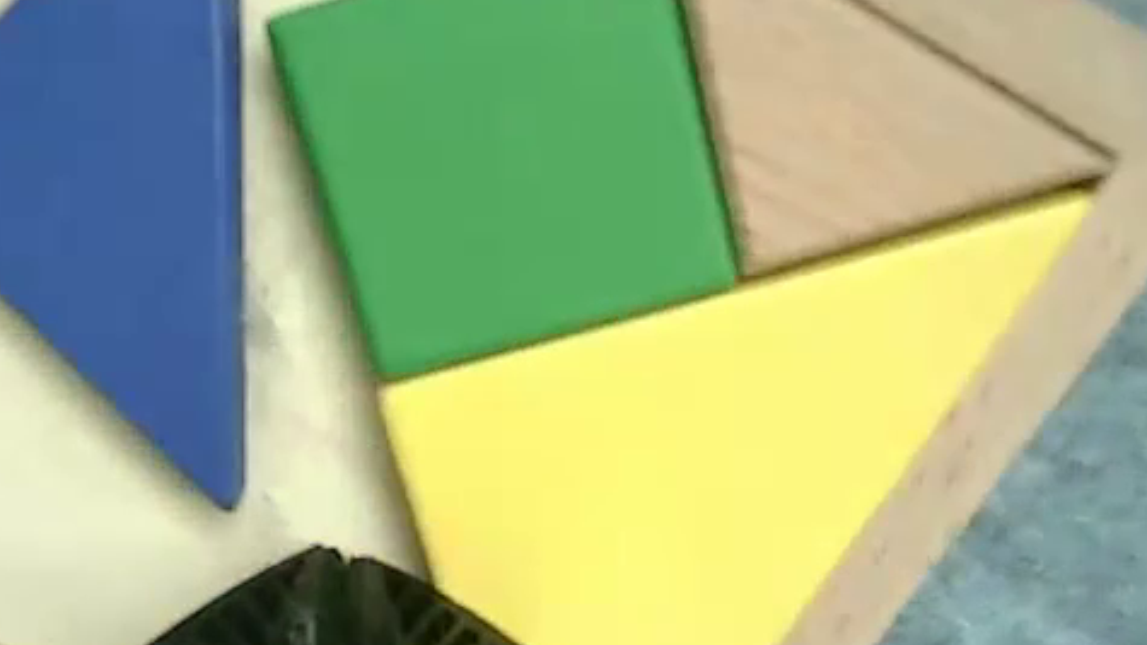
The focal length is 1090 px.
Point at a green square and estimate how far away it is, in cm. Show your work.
Pixel: (508, 134)
Edge pixels: (322, 201), (700, 89)
Size in pixels = √((700 - 322)² + (201 - 89)²) = 394 px
Real size ≈ 3.6 cm
Depth = focal length × real size / size in pixels = 1090 × 3.6 / 394 = 10.0 cm
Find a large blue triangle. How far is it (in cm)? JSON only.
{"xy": [95, 192], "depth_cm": 10.3}
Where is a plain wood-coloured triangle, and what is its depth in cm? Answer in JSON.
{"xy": [846, 109], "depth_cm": 9.9}
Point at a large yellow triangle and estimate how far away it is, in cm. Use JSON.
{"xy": [677, 494], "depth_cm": 10.7}
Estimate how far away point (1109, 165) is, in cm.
9.9
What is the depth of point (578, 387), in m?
0.105
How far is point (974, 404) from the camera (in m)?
0.104
